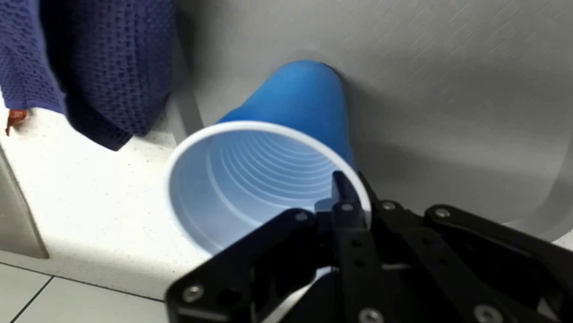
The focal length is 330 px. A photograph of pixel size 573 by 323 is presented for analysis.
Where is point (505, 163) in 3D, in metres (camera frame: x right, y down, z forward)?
(0.158, 0.004, 0.239)

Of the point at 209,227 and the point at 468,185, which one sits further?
the point at 468,185

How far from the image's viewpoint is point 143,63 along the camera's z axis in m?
0.187

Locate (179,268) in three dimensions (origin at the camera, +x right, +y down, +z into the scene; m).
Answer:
(-0.131, 0.131, 0.387)

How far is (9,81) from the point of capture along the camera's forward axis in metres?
0.272

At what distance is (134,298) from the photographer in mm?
434

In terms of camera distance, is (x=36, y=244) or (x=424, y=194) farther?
(x=36, y=244)

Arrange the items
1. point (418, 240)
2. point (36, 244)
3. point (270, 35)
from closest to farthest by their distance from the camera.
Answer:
point (418, 240) < point (270, 35) < point (36, 244)

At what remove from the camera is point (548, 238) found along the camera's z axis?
0.840 feet

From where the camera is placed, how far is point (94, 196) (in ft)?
1.126

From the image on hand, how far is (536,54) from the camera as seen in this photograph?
0.197 meters

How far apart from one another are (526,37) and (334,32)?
11.2cm

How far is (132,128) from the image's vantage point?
0.231m

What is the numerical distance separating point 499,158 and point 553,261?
0.536 feet

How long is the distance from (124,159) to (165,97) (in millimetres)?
112

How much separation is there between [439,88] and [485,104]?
3.2cm

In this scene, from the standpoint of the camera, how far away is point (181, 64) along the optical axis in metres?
0.237
